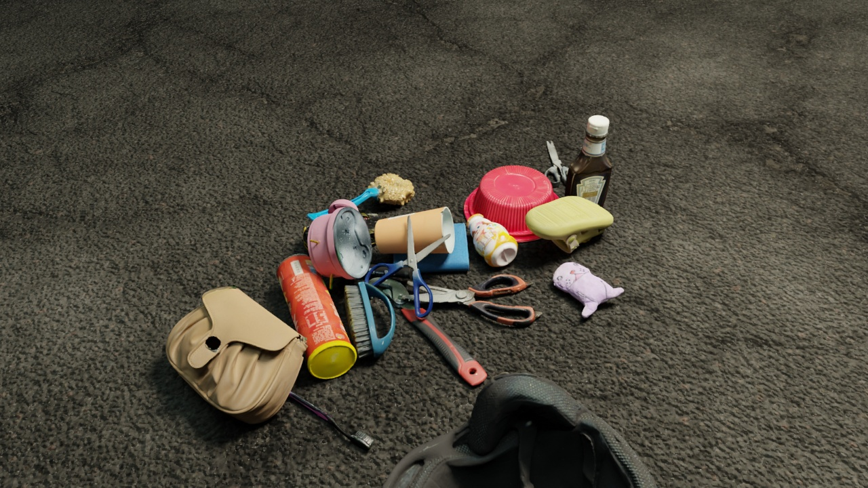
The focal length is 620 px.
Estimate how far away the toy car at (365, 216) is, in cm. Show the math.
Edges: (303, 227), (373, 233)
Actual size across the line of sight ~ 12.7 cm
Apparent size = sqrt((373 - 303)**2 + (233 - 227)**2) = 70 px
Distance = focal length * actual size / apparent size = 620 * 12.7 / 70 = 112.5 cm
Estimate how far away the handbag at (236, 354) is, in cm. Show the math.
Edges: (175, 324), (283, 404)
Actual size across the line of sight ~ 19.0 cm
Apparent size = sqrt((283 - 175)**2 + (404 - 324)**2) = 134 px
Distance = focal length * actual size / apparent size = 620 * 19.0 / 134 = 87.9 cm
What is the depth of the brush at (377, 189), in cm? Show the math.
Edges: (307, 214), (412, 197)
Actual size across the line of sight ~ 19.7 cm
Apparent size = sqrt((412 - 307)**2 + (214 - 197)**2) = 106 px
Distance = focal length * actual size / apparent size = 620 * 19.7 / 106 = 115.2 cm
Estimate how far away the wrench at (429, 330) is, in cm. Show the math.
Edges: (385, 282), (482, 383)
Actual size across the line of sight ~ 21.9 cm
Apparent size = sqrt((482 - 385)**2 + (383 - 282)**2) = 140 px
Distance = focal length * actual size / apparent size = 620 * 21.9 / 140 = 97.0 cm
